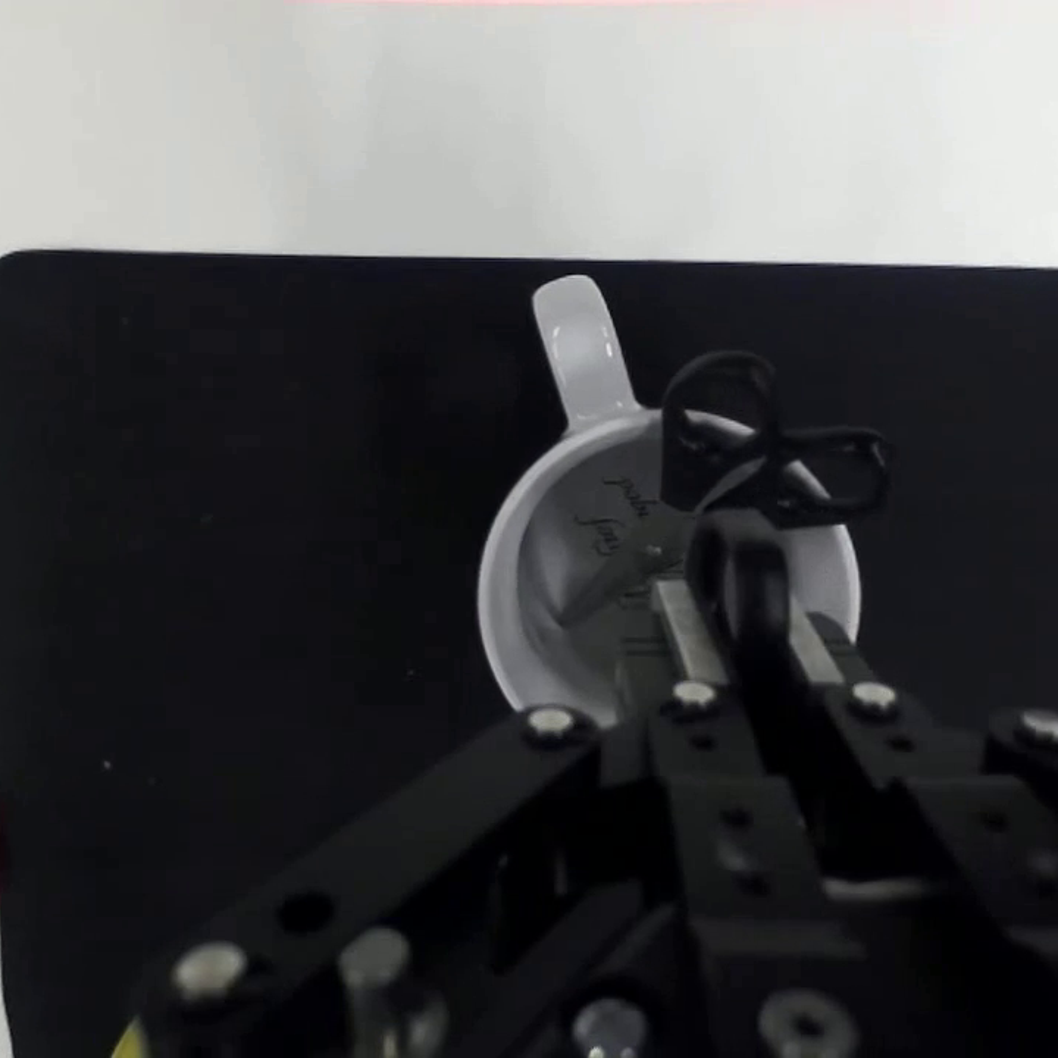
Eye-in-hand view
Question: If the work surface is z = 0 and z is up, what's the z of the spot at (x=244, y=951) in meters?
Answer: 0.252

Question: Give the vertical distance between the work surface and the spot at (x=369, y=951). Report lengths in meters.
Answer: 0.251

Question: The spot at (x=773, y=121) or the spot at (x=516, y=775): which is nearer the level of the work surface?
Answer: spot at (x=773, y=121)

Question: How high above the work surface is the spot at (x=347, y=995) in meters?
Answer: 0.253

